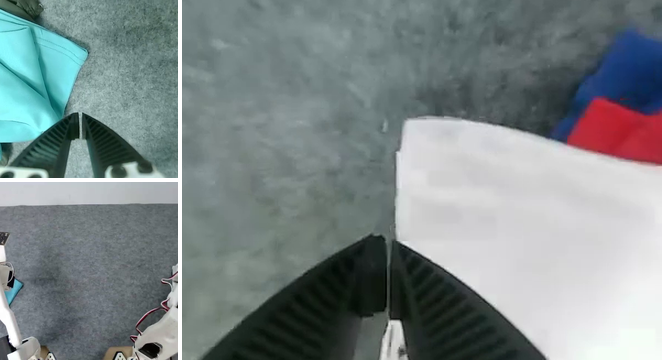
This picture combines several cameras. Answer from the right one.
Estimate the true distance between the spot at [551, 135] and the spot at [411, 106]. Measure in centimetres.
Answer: 5.1
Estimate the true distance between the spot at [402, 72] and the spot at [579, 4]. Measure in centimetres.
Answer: 6.2
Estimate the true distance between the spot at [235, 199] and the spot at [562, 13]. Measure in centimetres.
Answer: 12.8
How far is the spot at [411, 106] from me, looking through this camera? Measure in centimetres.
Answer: 17.0
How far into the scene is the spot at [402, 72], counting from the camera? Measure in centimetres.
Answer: 16.6
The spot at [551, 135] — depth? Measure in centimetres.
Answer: 17.7
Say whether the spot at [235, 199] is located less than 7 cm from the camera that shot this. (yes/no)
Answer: no
